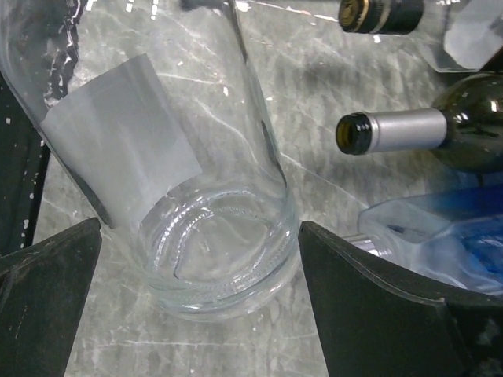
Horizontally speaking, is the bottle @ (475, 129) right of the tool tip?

yes

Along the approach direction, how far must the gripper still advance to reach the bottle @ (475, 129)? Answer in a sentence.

Along the tool axis, the bottle @ (475, 129) sits beyond the tool tip by 10cm.

